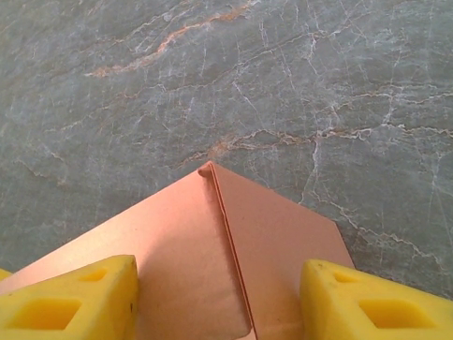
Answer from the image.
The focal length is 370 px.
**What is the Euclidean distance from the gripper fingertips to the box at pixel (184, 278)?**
1.1 cm

